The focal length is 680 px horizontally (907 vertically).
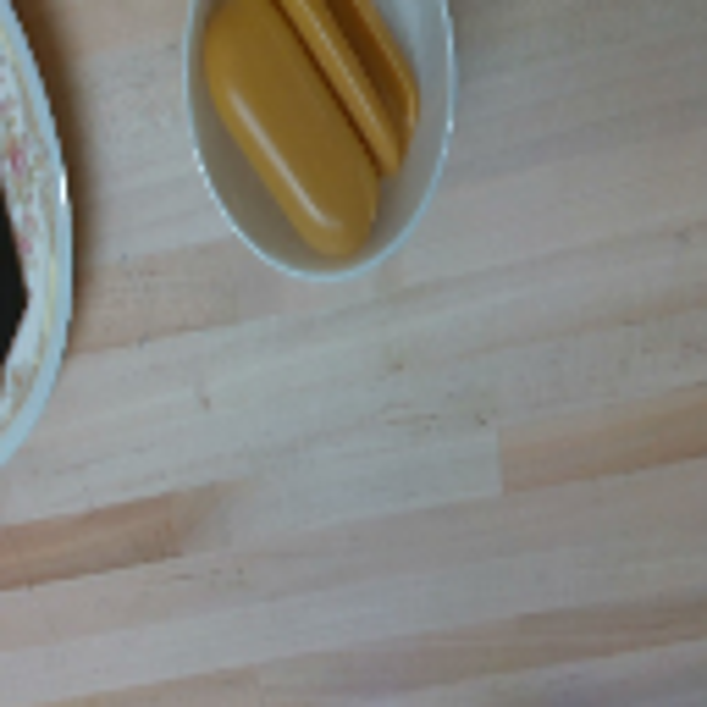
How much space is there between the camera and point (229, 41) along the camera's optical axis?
276mm

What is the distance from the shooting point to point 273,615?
0.417 meters

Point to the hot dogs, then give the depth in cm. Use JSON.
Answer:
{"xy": [312, 113], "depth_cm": 28.5}

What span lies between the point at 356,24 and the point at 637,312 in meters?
0.184

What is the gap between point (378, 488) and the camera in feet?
1.288

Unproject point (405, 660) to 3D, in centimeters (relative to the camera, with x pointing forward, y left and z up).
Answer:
(43.2, -3.2, -14.6)

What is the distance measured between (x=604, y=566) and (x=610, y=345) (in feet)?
0.355

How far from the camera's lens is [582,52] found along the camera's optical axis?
0.317 m

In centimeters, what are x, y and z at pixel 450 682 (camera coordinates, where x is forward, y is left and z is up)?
(43.8, -6.1, -15.8)

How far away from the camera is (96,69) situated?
0.315 m

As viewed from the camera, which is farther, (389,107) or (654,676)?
(654,676)

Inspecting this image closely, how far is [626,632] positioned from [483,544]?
0.103 meters

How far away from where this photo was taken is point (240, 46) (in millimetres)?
276

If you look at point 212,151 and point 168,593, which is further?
point 168,593

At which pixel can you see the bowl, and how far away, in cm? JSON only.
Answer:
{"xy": [256, 212], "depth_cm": 30.4}

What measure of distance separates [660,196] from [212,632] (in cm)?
31.2

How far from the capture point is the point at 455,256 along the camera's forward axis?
1.153 feet

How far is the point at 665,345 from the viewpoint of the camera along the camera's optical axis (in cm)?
36.6
